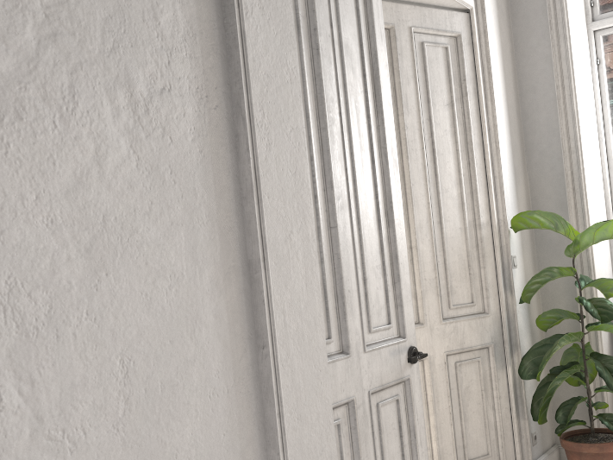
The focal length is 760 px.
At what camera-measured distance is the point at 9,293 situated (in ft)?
5.78

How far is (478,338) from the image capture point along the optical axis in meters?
4.25

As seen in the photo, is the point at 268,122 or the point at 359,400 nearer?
the point at 268,122

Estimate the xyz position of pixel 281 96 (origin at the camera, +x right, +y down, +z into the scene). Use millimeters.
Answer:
(-89, -477, 2763)

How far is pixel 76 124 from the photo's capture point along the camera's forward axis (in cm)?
198

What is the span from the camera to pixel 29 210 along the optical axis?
1834 millimetres

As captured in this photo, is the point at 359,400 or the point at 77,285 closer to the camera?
the point at 77,285

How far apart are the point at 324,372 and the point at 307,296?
0.29 m

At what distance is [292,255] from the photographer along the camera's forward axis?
2.70 meters

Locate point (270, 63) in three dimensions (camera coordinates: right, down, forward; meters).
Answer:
(-0.13, -0.59, 2.73)

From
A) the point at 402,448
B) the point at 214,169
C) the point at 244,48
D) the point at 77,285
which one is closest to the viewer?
the point at 77,285

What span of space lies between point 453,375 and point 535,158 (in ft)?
5.43

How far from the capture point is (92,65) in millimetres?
2052

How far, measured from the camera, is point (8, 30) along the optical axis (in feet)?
6.07

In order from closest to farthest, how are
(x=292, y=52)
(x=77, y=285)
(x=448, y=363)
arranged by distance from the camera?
1. (x=77, y=285)
2. (x=292, y=52)
3. (x=448, y=363)

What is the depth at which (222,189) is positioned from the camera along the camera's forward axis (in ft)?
7.96

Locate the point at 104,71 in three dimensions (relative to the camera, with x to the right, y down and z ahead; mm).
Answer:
(-541, -425, 2084)

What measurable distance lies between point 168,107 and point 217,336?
70cm

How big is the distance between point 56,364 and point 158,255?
45 cm

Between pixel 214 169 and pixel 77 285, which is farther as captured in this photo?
pixel 214 169

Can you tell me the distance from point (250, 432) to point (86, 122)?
107cm

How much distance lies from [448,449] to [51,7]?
10.0ft

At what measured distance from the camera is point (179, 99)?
2.32 m
